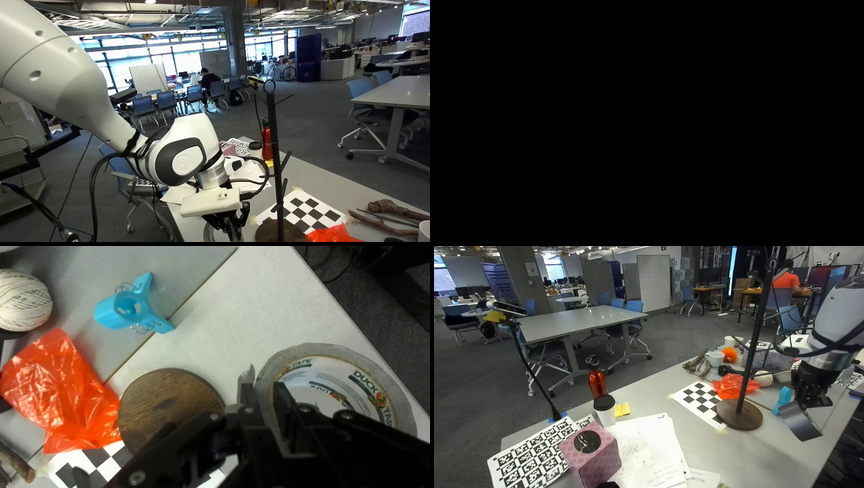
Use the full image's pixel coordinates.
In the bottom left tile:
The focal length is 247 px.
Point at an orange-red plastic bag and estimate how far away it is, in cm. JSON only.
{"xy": [61, 390], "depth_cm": 37.0}
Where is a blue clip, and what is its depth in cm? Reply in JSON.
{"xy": [131, 309], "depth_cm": 24.6}
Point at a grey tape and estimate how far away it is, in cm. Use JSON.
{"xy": [349, 387], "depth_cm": 19.0}
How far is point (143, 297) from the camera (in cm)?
27.4
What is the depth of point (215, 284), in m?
0.304
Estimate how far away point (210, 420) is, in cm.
11.7
